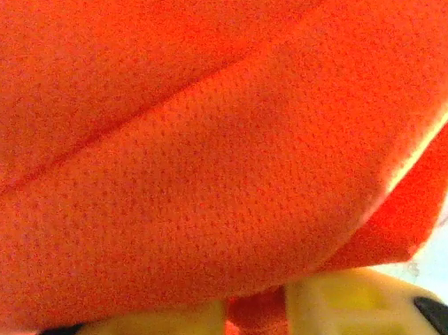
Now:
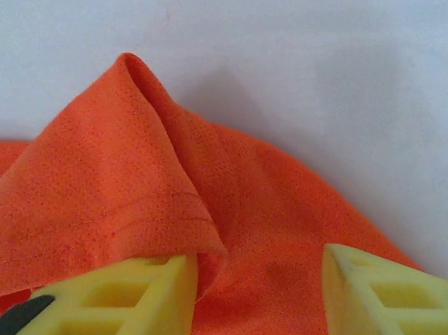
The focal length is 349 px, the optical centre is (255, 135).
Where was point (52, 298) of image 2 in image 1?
on the gripper
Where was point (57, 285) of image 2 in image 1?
on the gripper
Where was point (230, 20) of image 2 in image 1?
out of view
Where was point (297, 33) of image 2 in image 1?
out of view
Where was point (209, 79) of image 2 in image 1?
out of view
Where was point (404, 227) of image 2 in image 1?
out of view
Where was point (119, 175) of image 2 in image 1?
out of view
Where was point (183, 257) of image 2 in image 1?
on the gripper
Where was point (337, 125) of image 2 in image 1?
out of view
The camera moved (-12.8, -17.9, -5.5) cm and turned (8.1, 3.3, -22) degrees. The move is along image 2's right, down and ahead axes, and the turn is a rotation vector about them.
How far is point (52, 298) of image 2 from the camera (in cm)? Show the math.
In image 1: it moves with the camera, so can't triangulate
Depth by eye ≈ 6.3 cm
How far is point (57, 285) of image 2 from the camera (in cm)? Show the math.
In image 1: it moves with the camera, so can't triangulate
Depth by eye ≈ 6.8 cm
